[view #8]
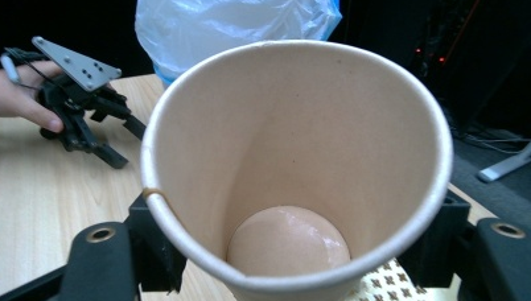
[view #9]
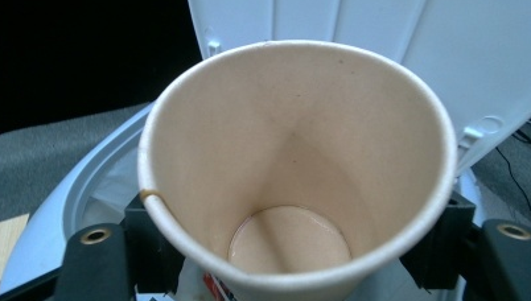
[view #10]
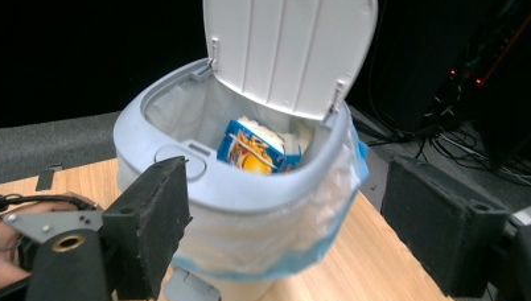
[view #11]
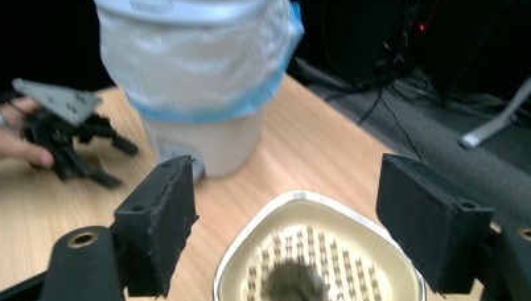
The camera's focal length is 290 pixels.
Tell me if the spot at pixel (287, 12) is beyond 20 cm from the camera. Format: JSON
{"estimate": true}
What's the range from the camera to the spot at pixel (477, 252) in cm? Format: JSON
{"estimate_cm": 6.7}
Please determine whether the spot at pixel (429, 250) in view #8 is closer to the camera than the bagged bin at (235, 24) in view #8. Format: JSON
{"estimate": true}
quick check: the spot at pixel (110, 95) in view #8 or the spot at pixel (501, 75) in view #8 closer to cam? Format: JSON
{"estimate": "spot at pixel (110, 95) in view #8"}
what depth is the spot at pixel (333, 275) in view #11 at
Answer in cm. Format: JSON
{"estimate_cm": 24.4}
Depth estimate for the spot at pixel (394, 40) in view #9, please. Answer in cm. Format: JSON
{"estimate_cm": 12.2}
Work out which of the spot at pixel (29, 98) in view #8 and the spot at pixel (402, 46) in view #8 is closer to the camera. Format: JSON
{"estimate": "spot at pixel (29, 98) in view #8"}
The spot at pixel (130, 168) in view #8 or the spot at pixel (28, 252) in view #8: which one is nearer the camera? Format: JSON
{"estimate": "spot at pixel (28, 252) in view #8"}
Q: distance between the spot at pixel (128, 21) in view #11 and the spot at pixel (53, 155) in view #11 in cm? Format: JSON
{"estimate_cm": 21.4}
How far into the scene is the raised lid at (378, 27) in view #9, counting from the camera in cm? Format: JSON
{"estimate_cm": 12.2}
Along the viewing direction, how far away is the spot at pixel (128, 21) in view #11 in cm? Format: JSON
{"estimate_cm": 27.3}
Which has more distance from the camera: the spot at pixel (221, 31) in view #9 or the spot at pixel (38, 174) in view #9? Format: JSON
{"estimate": "spot at pixel (38, 174) in view #9"}
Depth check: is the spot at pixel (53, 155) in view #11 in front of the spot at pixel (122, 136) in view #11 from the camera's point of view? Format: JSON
{"estimate": true}
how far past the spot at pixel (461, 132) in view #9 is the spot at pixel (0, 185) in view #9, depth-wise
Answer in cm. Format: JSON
{"estimate_cm": 107.7}
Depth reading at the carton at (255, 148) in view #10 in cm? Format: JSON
{"estimate_cm": 34.7}
